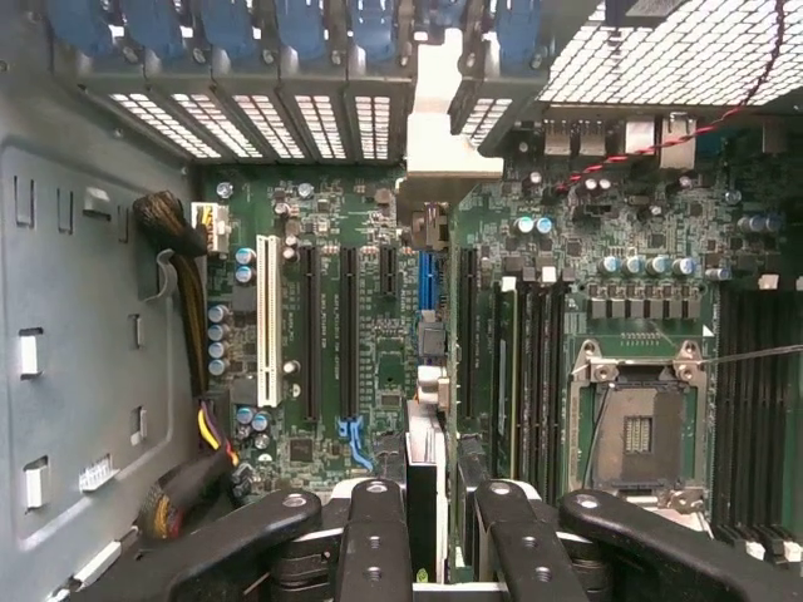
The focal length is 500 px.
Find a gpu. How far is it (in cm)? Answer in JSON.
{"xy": [427, 468], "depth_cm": 13.3}
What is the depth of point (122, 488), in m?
0.188
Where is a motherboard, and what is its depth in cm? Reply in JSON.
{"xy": [602, 315], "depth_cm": 25.7}
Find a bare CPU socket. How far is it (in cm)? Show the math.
Pixel: (634, 433)
Endpoints: (636, 487), (641, 386)
Size in pixels = √((641 − 636)² + (487 − 386)²) = 101 px
True size ≈ 5.6 cm
Distance = focal length × true size / size in pixels = 500 × 5.6 / 101 = 27.7 cm
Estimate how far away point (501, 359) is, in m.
0.251
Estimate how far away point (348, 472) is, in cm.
26.2
